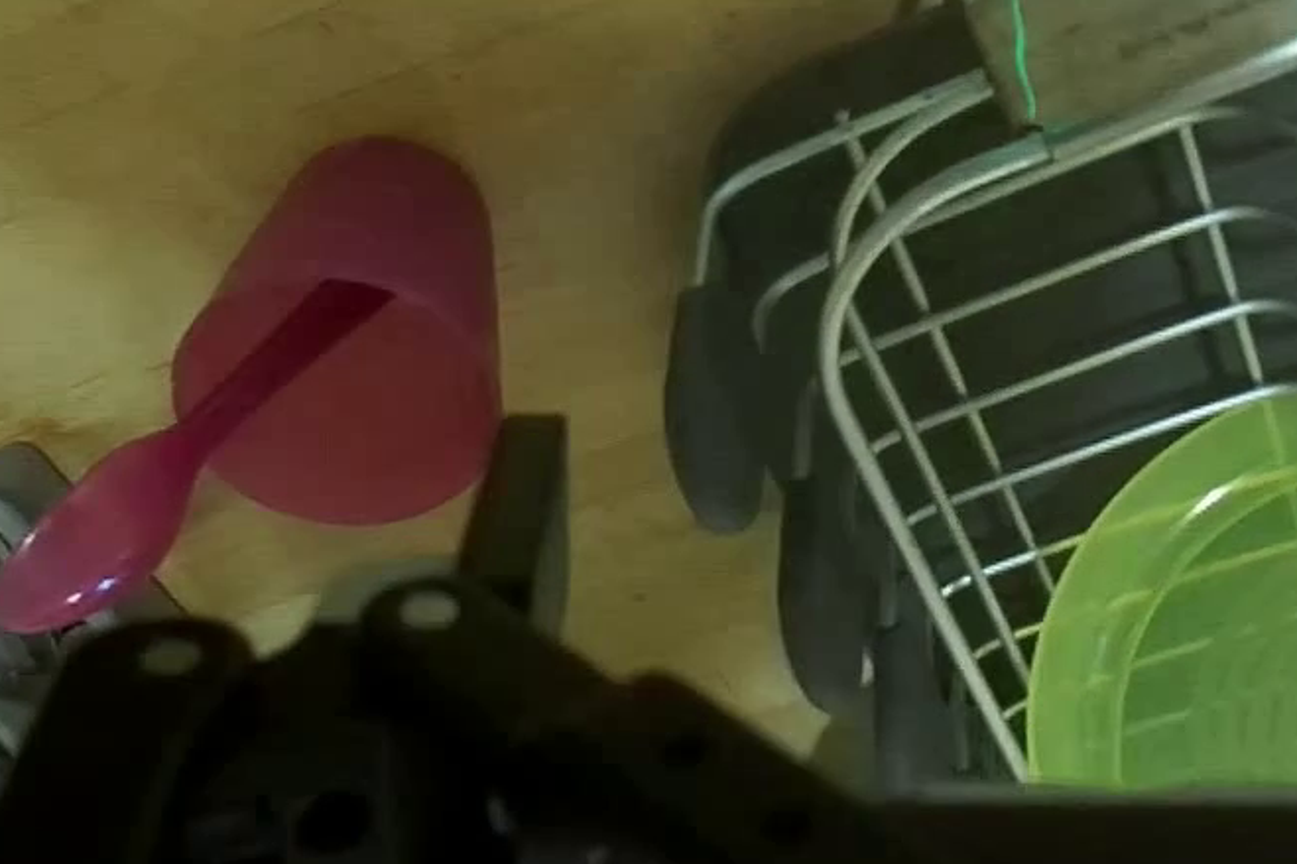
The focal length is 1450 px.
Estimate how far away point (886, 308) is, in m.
0.365
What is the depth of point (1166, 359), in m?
0.381
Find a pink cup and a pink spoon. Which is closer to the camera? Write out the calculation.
Pink cup: at (363, 447), depth ≈ 36.1 cm
Pink spoon: at (101, 540), depth ≈ 31.7 cm
Compare the depths: 31.7 < 36.1
Closer: pink spoon
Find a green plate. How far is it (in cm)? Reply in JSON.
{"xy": [1211, 683], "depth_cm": 37.9}
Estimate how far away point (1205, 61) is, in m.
0.260
